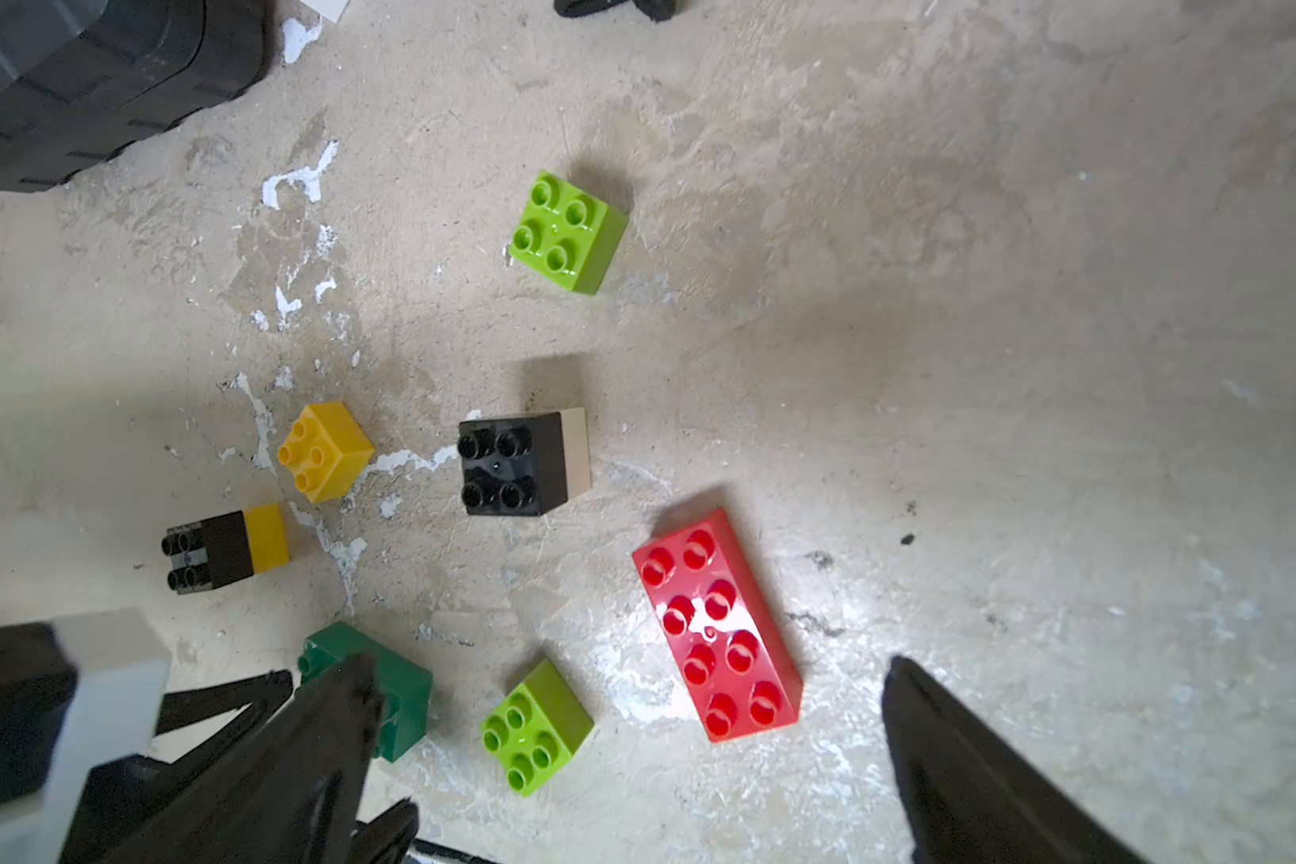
In this image, is the lime brick at 566,237 narrower than 5.6 cm? -> Yes
